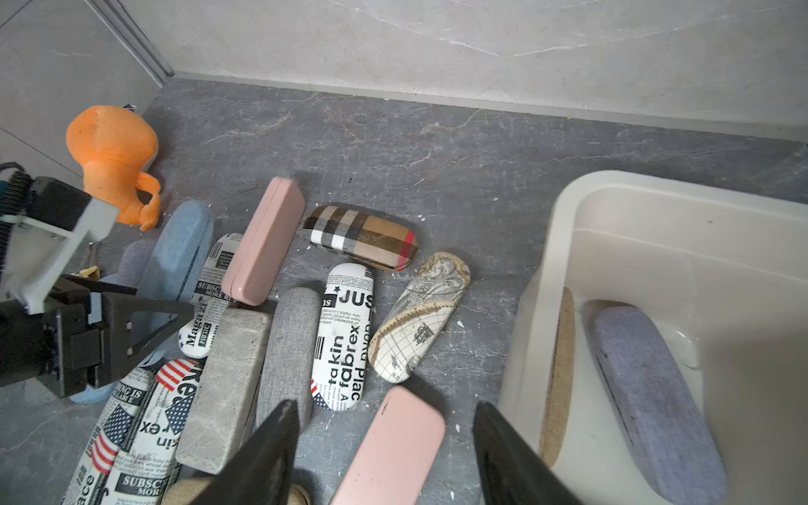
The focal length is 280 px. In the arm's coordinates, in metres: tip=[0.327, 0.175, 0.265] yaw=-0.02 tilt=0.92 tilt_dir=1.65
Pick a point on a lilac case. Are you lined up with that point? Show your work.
Lilac case: pixel (647, 394)
Going straight down, the gripper lands at: (417, 405)
Gap right in the picture ~ 0.209 m
Gap up in the picture ~ 0.011 m
Picture right, in the arm's axes = (cos(yaw), sin(yaw)) = (cos(-0.02), sin(-0.02)) = (1.000, -0.020)
Picture up, in the arm's axes = (-sin(yaw), cos(yaw)) = (0.020, 1.000)
Move = gap right * picture right + gap up * picture up = 0.209 * (1.000, -0.020) + 0.011 * (0.020, 1.000) = (0.209, 0.007) m
Goal = tip + move = (0.327, 0.175) + (0.209, 0.007) = (0.536, 0.182) m
Distance to move = sqrt(0.209**2 + 0.007**2) = 0.209 m
Lined up (within 0.02 m)? 0.209 >= 0.02, so no
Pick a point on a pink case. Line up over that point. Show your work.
Pink case: pixel (394, 455)
Going straight down, the gripper lands at: (417, 405)
Gap right in the picture ~ -0.022 m
Gap up in the picture ~ -0.040 m
Picture right, in the arm's axes = (cos(yaw), sin(yaw)) = (cos(-0.02), sin(-0.02)) = (1.000, -0.020)
Picture up, in the arm's axes = (-sin(yaw), cos(yaw)) = (0.020, 1.000)
Move = gap right * picture right + gap up * picture up = -0.022 * (1.000, -0.020) + (-0.040) * (0.020, 1.000) = (-0.023, -0.040) m
Goal = tip + move = (0.327, 0.175) + (-0.023, -0.040) = (0.304, 0.135) m
Distance to move = sqrt((-0.023)**2 + (-0.040)**2) = 0.046 m
Lined up before the move (within 0.02 m)? 0.046 >= 0.02, so no
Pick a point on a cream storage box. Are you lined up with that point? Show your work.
Cream storage box: pixel (569, 196)
Going straight down, the gripper lands at: (417, 405)
Gap right in the picture ~ 0.117 m
Gap up in the picture ~ 0.127 m
Picture right, in the arm's axes = (cos(yaw), sin(yaw)) = (cos(-0.02), sin(-0.02)) = (1.000, -0.020)
Picture up, in the arm's axes = (-sin(yaw), cos(yaw)) = (0.020, 1.000)
Move = gap right * picture right + gap up * picture up = 0.117 * (1.000, -0.020) + 0.127 * (0.020, 1.000) = (0.120, 0.125) m
Goal = tip + move = (0.327, 0.175) + (0.120, 0.125) = (0.447, 0.300) m
Distance to move = sqrt(0.120**2 + 0.125**2) = 0.173 m
Lined up (within 0.02 m)? 0.173 >= 0.02, so no
